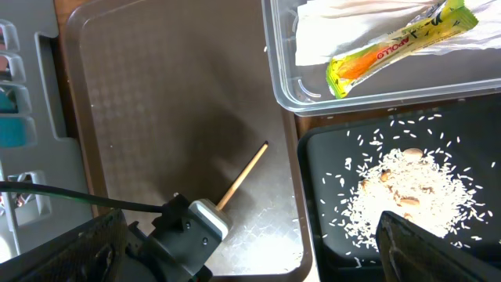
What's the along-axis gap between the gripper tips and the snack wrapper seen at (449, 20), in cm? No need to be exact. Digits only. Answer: 18
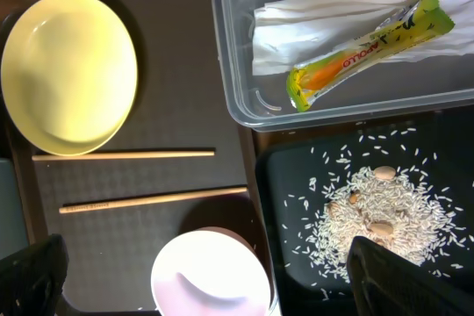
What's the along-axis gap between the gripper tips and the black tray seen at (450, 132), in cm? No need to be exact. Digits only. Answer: 18
